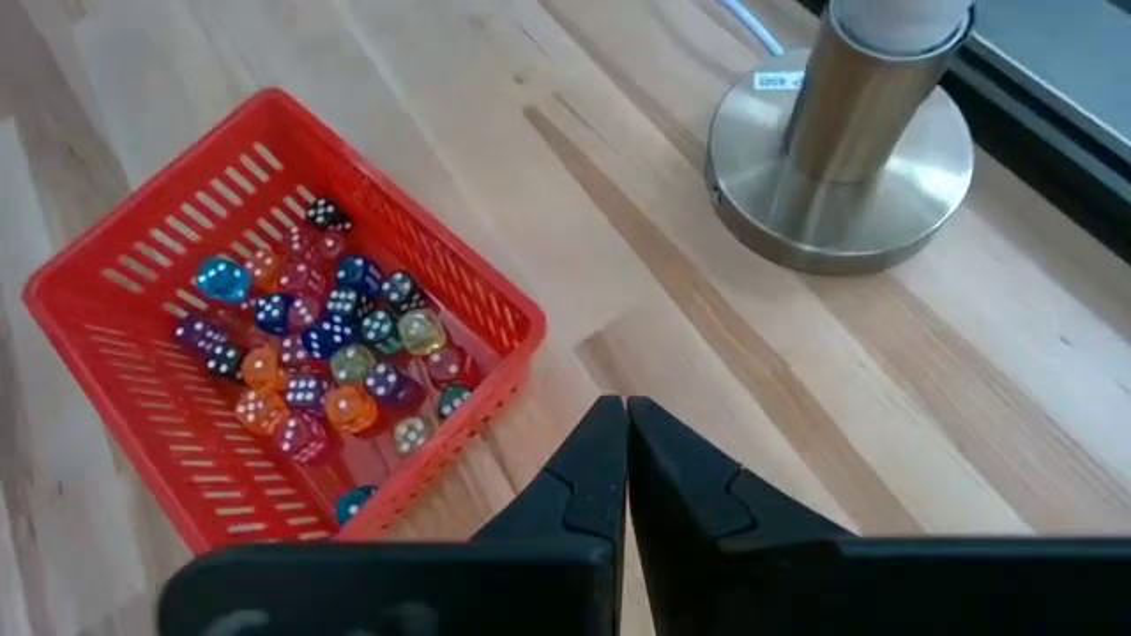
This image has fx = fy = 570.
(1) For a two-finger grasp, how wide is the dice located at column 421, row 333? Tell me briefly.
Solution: Close to 1.7 cm.
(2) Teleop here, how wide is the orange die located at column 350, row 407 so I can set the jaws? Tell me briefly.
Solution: Something like 1.8 cm.
